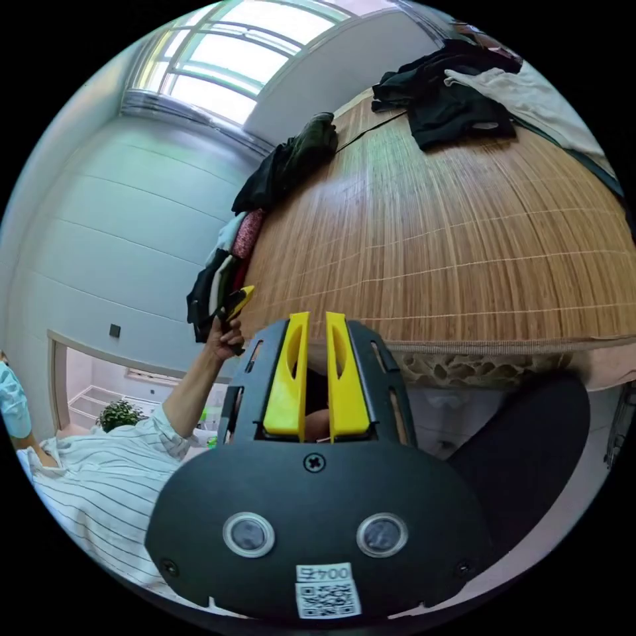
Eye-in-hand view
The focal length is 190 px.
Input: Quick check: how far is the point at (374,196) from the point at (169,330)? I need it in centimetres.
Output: 207.5 cm.
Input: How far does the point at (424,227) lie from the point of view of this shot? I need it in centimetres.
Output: 27.0 cm.
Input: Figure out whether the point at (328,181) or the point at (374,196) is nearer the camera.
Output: The point at (374,196).
